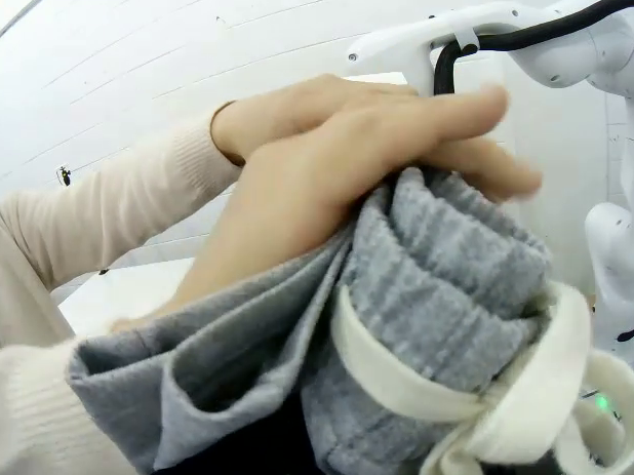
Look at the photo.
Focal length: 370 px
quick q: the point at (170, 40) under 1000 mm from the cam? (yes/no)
No
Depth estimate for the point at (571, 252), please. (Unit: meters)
It's roughly 1.633 m from the lens.
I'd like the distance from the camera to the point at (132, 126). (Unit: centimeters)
It's roughly 167.1 cm from the lens.
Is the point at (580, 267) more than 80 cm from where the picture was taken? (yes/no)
Yes
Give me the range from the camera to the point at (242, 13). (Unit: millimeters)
I'd estimate 1417 mm.
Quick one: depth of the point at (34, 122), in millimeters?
Close to 1685 mm.
